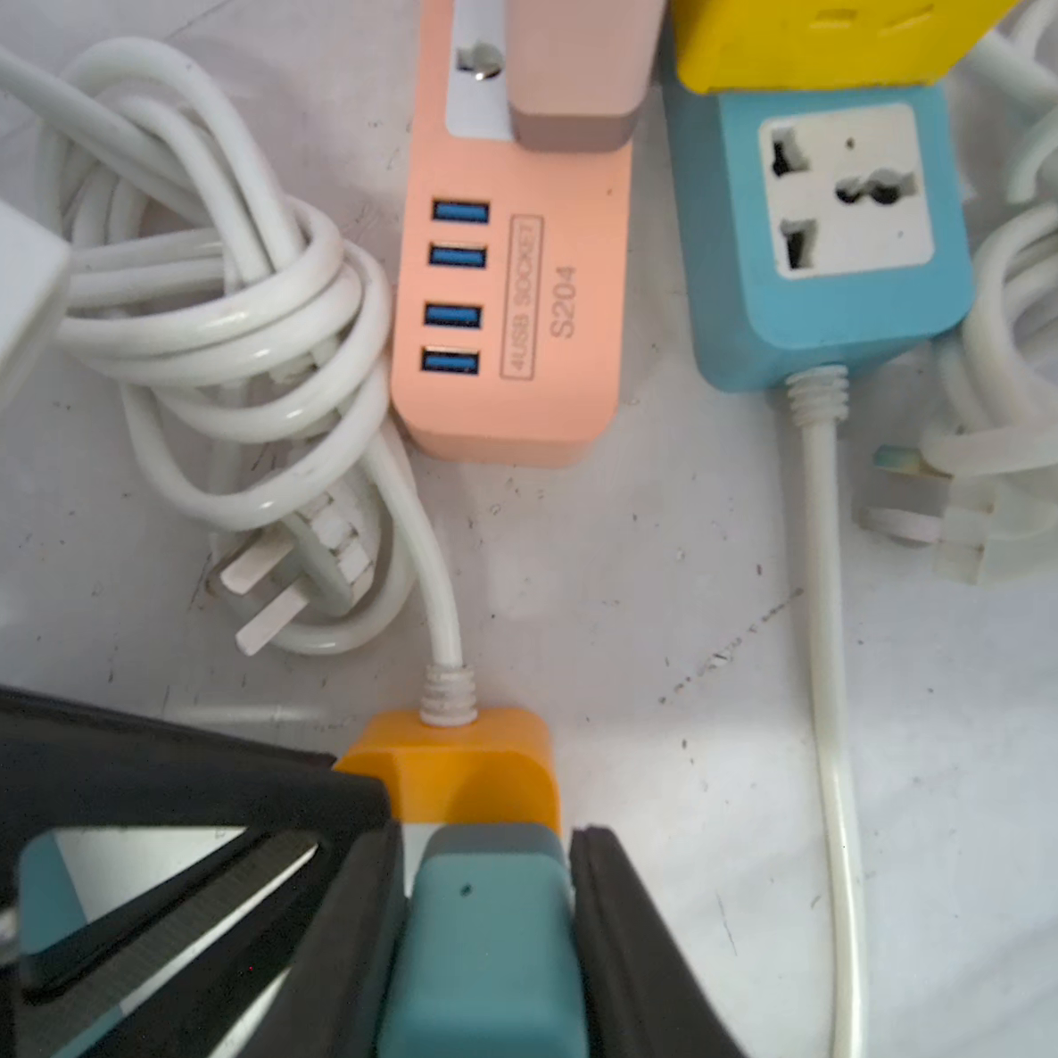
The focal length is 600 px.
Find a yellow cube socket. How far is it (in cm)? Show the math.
Location: (750, 46)
Opposite edges: (675, 46), (971, 46)
Size in the image = 971 - 675 = 296 px
Actual size ~ 6.0 cm
Distance = focal length * actual size / size in the image = 600 * 6.0 / 296 = 12.2 cm
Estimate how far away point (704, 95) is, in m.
0.14
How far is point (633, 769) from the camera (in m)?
0.15
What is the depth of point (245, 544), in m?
0.14
